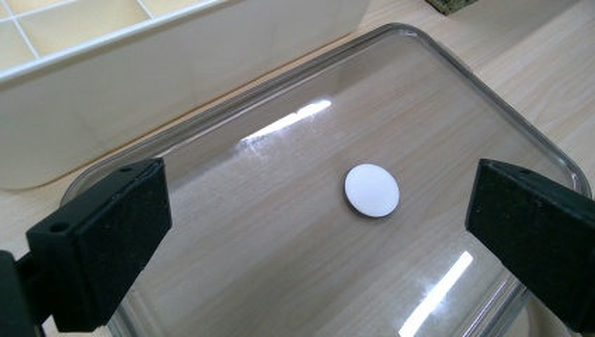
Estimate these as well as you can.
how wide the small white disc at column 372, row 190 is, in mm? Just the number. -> 36
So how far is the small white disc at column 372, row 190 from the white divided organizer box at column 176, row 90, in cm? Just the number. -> 12.9
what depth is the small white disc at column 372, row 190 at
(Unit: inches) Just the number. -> 7.5
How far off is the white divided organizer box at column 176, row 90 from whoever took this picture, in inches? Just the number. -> 6.6
